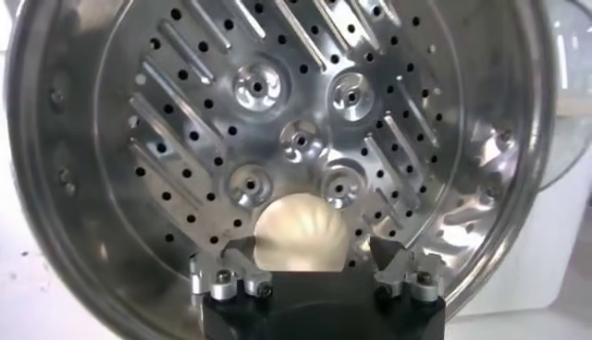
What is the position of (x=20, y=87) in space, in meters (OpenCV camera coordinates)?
(-0.155, -0.047, 0.168)

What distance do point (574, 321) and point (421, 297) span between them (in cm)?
58.7

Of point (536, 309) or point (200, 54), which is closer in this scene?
point (200, 54)

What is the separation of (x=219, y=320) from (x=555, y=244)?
661mm

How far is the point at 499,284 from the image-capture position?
21.36 inches

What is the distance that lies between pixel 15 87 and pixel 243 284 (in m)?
0.165

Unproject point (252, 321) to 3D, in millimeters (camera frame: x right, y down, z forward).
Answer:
(-20, 63, 127)

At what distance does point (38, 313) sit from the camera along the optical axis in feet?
1.203

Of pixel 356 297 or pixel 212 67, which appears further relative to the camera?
pixel 212 67

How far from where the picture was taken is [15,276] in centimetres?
34.9

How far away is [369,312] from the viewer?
0.134m

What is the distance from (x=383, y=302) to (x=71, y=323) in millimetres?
425

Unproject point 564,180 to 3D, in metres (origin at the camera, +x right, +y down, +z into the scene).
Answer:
(0.456, 0.016, 0.515)

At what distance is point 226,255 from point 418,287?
100mm

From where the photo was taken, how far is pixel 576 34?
0.444 meters

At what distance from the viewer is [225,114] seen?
0.857ft

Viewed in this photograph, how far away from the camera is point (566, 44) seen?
17.39 inches

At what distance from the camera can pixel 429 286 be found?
143mm

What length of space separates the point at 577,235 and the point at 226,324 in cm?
69.9

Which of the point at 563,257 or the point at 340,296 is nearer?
the point at 340,296

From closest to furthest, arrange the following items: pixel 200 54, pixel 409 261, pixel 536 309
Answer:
pixel 409 261 < pixel 200 54 < pixel 536 309

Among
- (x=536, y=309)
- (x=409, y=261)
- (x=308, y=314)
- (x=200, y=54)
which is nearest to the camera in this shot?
(x=308, y=314)

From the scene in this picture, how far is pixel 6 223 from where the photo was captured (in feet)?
1.093
